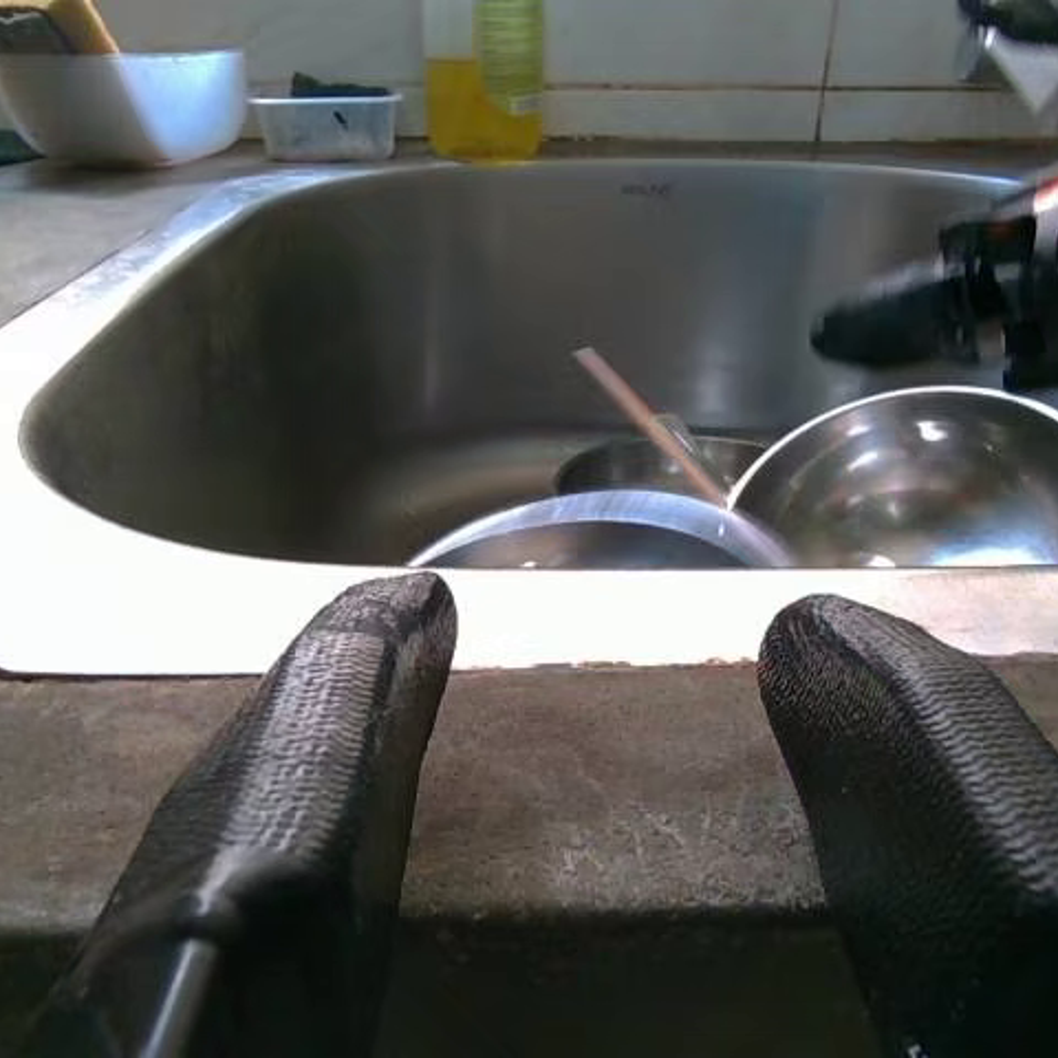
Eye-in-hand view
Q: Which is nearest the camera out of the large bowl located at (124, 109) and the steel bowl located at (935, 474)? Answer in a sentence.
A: Pretty sure it's the steel bowl.
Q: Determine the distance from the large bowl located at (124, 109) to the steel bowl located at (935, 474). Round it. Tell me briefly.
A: About 44 cm.
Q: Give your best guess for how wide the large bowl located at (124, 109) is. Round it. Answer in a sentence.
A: It measures about 6 cm.
